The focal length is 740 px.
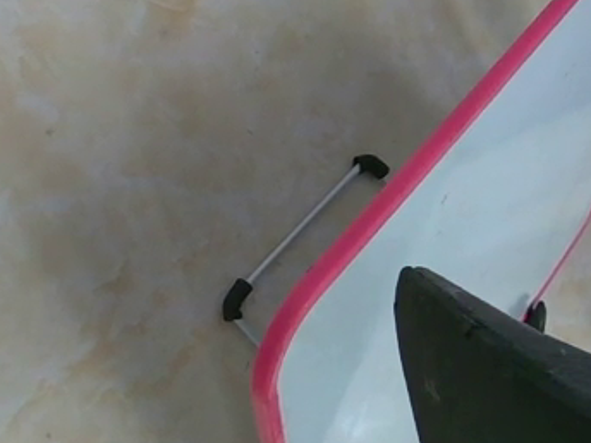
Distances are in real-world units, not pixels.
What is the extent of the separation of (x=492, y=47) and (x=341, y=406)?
41.5cm

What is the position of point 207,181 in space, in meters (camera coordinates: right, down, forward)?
(-0.055, -0.025, 0.449)

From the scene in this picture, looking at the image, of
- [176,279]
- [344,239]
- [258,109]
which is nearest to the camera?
[344,239]

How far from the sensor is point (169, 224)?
16.95 inches

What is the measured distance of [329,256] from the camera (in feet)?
0.69

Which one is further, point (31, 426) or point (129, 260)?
point (129, 260)

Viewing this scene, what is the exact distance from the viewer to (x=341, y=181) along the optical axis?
500mm

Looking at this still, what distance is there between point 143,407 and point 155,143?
0.15 meters

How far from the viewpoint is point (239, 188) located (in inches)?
18.11

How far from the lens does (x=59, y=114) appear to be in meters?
0.41

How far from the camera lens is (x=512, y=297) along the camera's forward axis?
1.456 ft

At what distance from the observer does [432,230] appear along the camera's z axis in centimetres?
25.8

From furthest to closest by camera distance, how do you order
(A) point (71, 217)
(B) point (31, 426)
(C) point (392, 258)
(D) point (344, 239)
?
(A) point (71, 217), (B) point (31, 426), (C) point (392, 258), (D) point (344, 239)

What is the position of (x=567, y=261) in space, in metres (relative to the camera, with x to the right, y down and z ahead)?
(0.199, 0.029, 0.594)

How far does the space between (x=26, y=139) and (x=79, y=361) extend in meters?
0.12

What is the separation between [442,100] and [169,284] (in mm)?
258

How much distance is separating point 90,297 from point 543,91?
24.7 cm

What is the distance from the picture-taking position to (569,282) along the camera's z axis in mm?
591

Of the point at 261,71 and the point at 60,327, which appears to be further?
the point at 261,71

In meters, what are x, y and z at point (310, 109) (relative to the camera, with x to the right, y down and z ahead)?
(0.008, -0.075, 0.499)

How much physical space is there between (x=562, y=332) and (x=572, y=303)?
26 mm

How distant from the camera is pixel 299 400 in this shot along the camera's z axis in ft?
0.75
